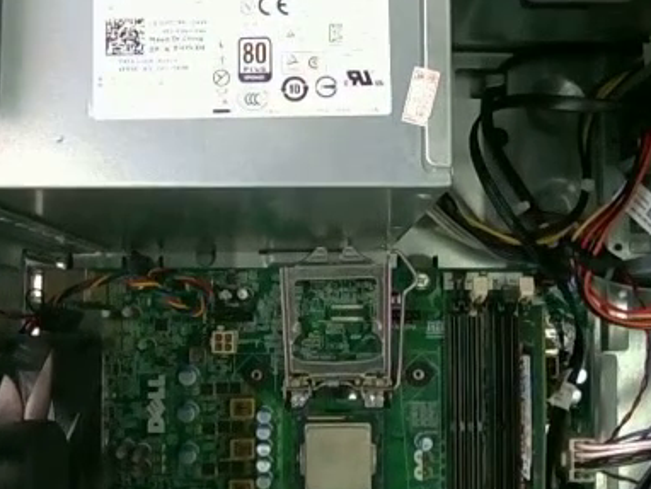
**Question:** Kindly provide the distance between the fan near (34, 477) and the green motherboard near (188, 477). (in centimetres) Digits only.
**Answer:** 11.3

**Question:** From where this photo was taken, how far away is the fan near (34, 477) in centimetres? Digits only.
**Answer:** 19.9

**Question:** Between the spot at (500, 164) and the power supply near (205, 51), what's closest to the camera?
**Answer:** power supply near (205, 51)

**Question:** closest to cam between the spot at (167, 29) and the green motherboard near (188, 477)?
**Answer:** spot at (167, 29)

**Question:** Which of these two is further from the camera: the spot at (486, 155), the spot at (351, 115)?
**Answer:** spot at (486, 155)

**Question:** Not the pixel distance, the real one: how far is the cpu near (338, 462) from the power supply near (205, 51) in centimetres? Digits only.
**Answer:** 19.4

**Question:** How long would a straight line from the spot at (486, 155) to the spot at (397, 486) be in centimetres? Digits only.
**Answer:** 16.4

